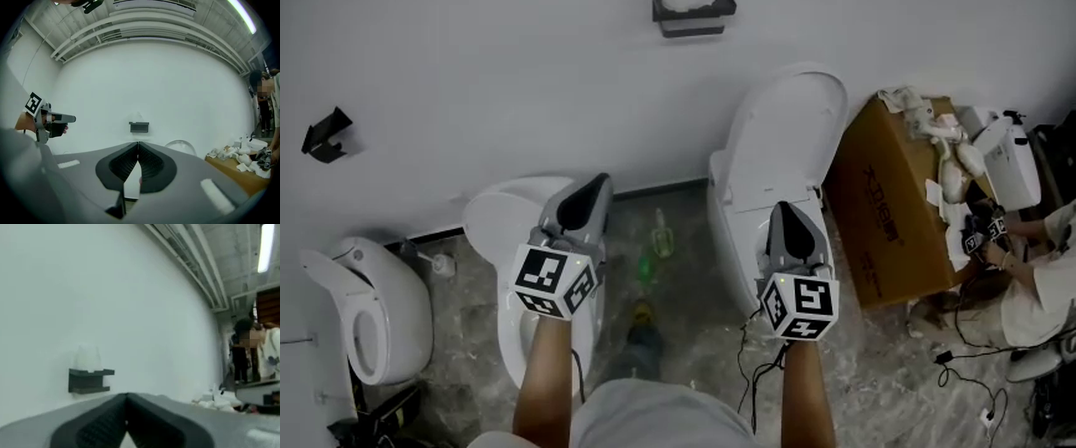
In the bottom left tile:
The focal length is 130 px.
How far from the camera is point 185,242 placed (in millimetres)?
1577

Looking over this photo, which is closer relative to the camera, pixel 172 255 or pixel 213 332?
pixel 172 255

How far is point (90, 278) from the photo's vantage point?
2.290 ft

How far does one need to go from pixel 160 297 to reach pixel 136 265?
426mm

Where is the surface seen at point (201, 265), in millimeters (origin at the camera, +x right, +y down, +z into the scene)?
(1052, -1139, 2003)

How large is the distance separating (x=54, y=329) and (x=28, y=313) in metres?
0.133

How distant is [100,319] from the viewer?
2.379 ft

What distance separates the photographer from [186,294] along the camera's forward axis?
2.136 m

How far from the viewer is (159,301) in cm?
133.4

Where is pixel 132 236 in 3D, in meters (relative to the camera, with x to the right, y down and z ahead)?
(-0.048, -1.007, 1.159)

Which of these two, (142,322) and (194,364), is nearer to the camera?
(142,322)

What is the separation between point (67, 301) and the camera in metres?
0.570

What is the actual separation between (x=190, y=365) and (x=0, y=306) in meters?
1.944

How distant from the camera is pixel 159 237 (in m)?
1.457

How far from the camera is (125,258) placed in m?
1.000

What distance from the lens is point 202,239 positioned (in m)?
1.532

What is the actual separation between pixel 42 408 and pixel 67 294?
532 mm

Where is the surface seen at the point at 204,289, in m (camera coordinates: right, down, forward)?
(1.417, -0.979, 2.733)

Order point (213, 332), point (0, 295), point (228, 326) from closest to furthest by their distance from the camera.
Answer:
1. point (0, 295)
2. point (213, 332)
3. point (228, 326)

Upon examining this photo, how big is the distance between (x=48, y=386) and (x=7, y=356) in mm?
207

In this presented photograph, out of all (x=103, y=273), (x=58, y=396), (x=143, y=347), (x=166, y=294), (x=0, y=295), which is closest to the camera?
(x=0, y=295)

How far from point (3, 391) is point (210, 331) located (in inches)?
146.78

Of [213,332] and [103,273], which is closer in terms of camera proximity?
[103,273]
